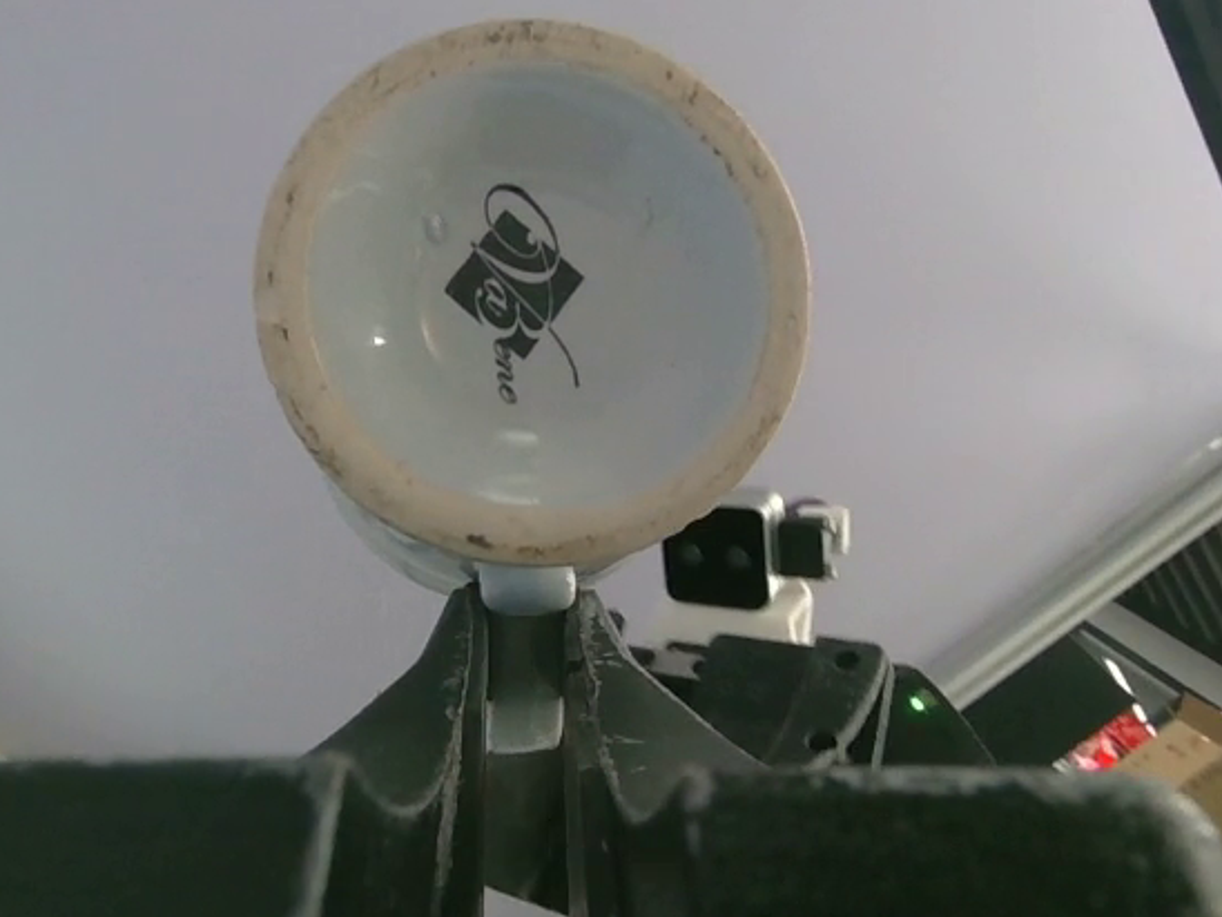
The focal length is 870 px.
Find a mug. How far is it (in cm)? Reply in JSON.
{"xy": [536, 273], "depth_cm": 9.7}
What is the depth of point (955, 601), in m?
0.74
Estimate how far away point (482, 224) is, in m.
0.10
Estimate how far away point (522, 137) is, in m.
0.10
